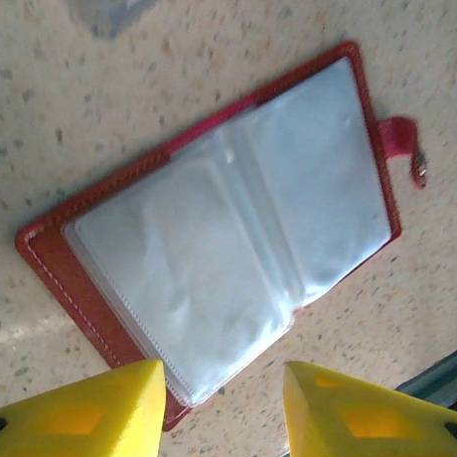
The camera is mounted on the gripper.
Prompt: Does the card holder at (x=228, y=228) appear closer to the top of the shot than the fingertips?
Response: yes

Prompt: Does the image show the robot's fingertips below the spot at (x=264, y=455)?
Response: no

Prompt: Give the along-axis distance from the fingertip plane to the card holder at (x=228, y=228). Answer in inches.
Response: 2.7

